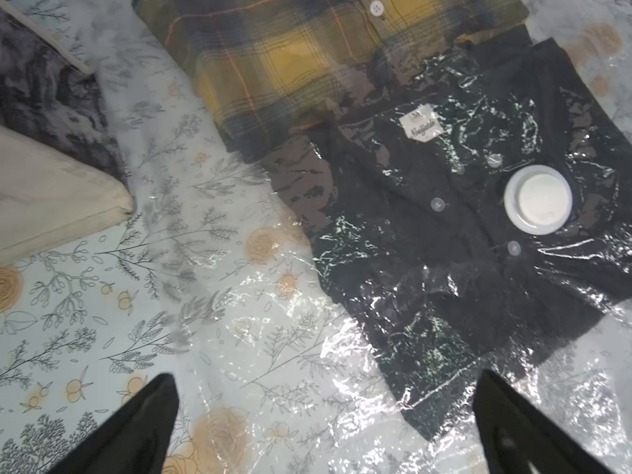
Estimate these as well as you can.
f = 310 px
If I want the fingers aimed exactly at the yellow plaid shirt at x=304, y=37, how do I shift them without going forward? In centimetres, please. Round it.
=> Left 1 cm; up 9 cm.
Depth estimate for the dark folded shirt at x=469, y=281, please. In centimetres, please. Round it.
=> 24 cm.
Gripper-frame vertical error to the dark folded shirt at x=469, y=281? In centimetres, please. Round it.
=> Down 7 cm.
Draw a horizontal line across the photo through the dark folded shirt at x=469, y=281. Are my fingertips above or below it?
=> Below.
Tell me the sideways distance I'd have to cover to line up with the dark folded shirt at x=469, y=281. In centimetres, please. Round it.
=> Right 12 cm.
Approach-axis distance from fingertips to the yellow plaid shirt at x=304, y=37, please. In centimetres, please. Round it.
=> 23 cm.
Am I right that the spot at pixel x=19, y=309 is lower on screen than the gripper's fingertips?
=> No.
